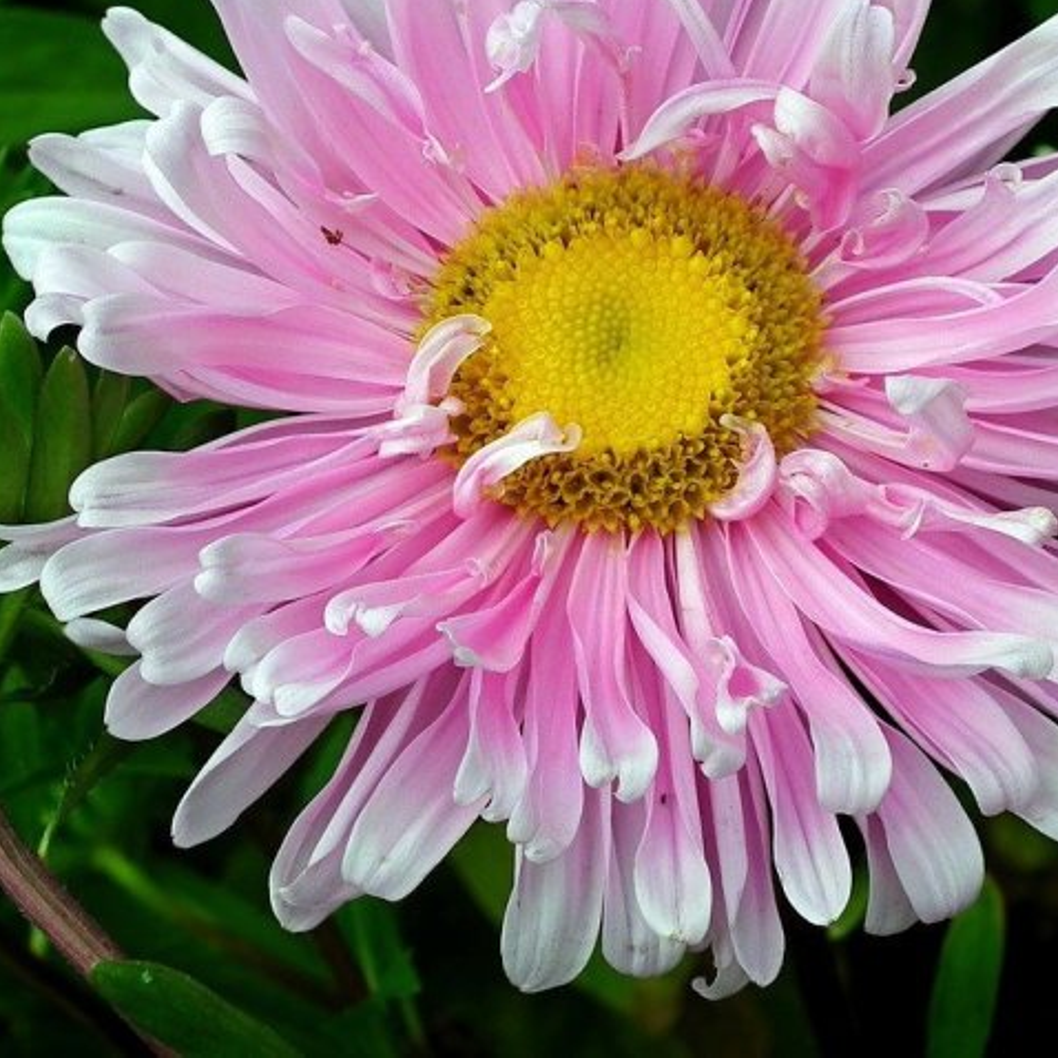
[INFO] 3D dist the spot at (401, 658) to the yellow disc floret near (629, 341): 3 centimetres
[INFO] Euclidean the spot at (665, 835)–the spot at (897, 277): 4 centimetres
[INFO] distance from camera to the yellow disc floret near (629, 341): 21 centimetres
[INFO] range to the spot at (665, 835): 18 centimetres
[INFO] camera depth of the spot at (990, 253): 19 centimetres
